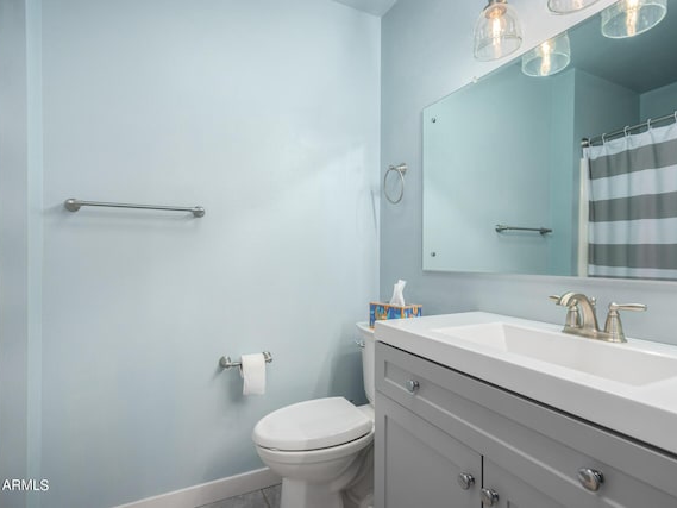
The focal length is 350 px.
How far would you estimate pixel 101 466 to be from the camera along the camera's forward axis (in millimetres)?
1421

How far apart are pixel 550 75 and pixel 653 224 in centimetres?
61

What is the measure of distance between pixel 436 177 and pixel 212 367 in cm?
134

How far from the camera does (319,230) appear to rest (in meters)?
1.84

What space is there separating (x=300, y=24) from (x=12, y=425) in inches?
81.5

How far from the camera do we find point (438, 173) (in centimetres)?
162

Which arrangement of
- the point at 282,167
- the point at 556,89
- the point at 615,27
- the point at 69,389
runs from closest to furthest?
the point at 615,27 → the point at 556,89 → the point at 69,389 → the point at 282,167

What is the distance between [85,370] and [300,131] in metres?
1.40

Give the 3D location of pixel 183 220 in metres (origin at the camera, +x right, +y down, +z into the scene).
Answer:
(-0.68, -0.15, 1.56)

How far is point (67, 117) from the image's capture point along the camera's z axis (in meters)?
1.37

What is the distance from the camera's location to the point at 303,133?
180cm

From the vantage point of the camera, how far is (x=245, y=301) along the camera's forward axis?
5.49ft

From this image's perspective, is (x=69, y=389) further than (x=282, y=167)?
No

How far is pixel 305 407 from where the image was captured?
1.51 m

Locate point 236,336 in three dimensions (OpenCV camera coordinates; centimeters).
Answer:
(-48, 38, 165)

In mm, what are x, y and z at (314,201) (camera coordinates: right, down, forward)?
(-122, -272, 1826)

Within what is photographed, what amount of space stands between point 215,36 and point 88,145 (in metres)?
0.74

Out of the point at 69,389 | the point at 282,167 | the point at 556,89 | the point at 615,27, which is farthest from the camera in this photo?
the point at 282,167

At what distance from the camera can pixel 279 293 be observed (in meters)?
1.75

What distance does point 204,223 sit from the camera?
159 centimetres

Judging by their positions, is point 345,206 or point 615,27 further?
point 345,206

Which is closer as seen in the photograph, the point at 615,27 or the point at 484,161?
the point at 615,27

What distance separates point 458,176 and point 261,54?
1.11 metres
